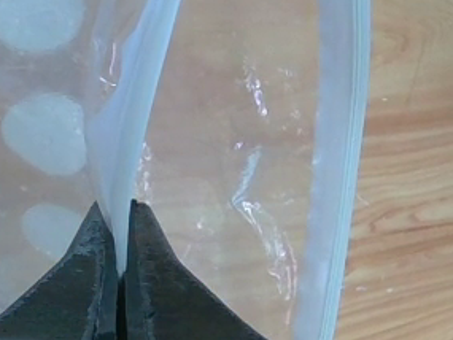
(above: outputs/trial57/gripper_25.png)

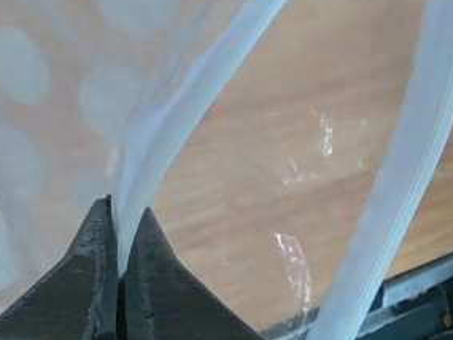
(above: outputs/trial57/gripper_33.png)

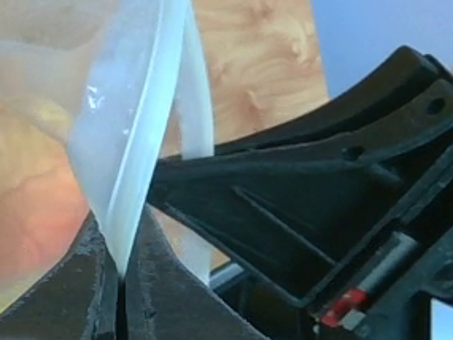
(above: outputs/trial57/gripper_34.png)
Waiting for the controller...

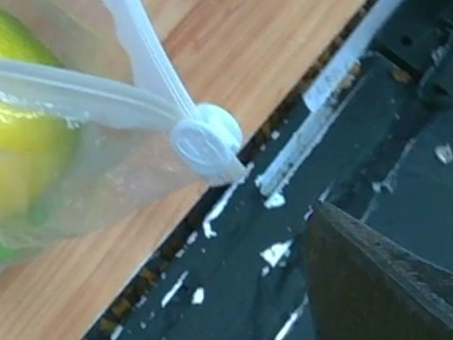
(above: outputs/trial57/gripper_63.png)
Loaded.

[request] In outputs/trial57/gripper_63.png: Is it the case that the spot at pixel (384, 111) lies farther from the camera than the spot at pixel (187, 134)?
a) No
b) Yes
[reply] b
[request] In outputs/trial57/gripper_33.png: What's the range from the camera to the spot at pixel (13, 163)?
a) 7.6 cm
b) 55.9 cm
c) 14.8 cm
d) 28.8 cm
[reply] d
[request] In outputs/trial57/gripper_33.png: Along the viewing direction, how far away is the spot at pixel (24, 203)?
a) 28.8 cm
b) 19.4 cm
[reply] a
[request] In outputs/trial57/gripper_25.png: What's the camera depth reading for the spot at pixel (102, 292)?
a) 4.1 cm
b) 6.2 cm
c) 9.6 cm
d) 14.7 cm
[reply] c
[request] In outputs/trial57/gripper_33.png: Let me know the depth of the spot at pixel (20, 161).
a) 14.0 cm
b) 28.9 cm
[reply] b
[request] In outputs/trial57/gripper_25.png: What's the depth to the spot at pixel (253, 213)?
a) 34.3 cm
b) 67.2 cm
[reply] a
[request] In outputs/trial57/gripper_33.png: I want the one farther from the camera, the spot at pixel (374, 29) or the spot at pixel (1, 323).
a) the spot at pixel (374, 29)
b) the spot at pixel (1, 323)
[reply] a
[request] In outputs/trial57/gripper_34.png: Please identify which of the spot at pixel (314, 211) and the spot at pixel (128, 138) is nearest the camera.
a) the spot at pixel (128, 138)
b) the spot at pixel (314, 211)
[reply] a
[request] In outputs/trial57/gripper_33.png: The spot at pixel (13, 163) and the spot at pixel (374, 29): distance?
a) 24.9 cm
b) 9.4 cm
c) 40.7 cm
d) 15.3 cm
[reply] a
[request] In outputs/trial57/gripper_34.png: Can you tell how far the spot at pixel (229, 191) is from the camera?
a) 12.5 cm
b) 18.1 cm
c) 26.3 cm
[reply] c
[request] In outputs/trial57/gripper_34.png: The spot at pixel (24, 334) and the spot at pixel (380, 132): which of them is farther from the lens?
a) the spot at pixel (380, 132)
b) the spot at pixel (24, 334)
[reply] a
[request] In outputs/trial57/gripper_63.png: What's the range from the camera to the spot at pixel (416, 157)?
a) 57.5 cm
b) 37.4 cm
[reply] b
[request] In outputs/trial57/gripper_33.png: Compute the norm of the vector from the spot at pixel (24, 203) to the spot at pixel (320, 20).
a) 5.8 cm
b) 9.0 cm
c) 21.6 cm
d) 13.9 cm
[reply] c
